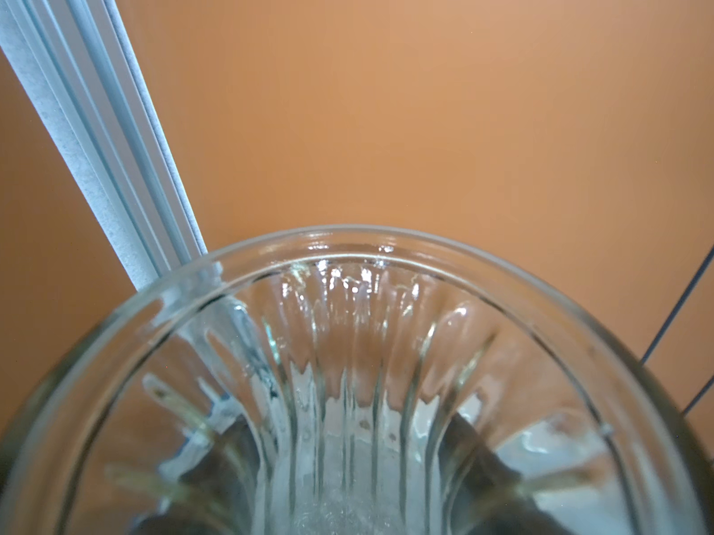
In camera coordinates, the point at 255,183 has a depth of 21 cm.
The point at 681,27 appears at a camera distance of 12 cm.
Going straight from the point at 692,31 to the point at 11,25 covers 31 cm.
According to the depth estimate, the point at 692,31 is 12 cm from the camera.
